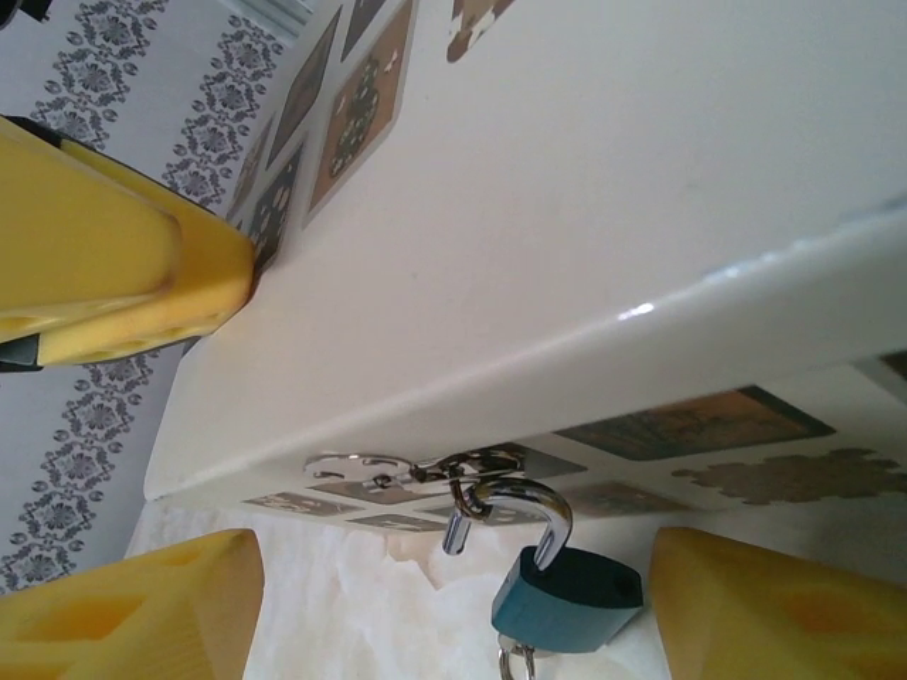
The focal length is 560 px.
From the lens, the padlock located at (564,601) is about 10.3 cm away.
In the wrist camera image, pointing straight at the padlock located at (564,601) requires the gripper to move down.
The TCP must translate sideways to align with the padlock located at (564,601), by 2.0 cm to the right.
